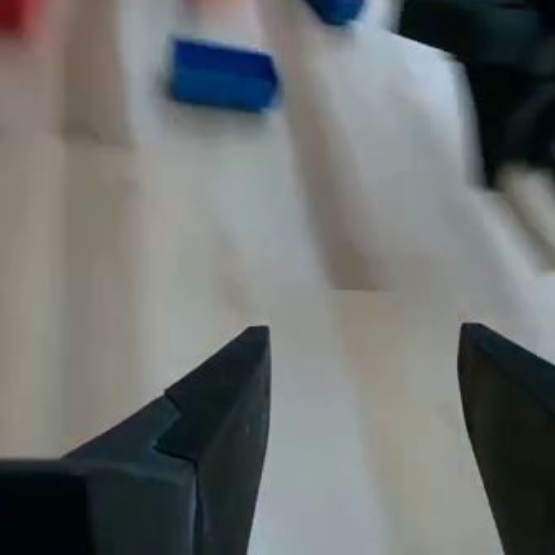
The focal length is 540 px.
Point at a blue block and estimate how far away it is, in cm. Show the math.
Location: (226, 77)
Edge pixels: (172, 68), (279, 83)
Size in the image = √((279 − 172)² + (83 − 68)²) = 108 px
Physical size ≈ 6.4 cm
Depth = focal length × physical size / size in the image = 540 × 6.4 / 108 = 32.0 cm
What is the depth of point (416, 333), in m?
0.288
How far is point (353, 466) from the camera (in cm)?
23.1
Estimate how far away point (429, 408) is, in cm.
26.4
